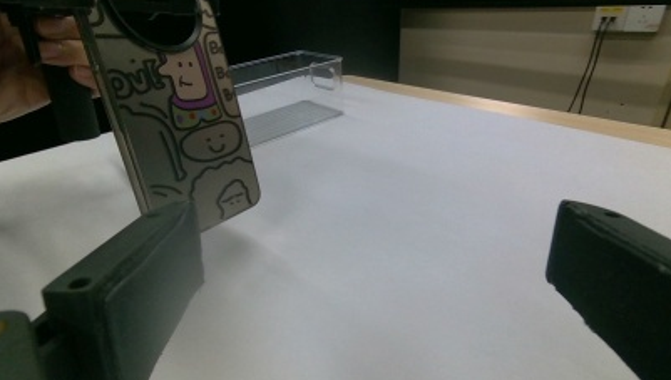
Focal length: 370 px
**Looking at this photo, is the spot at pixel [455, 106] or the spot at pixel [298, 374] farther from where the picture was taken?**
the spot at pixel [455, 106]

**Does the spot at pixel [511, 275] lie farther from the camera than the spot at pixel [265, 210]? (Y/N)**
N

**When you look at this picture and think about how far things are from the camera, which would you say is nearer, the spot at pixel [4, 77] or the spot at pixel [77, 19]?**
the spot at pixel [77, 19]

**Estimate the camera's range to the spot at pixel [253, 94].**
0.393 m

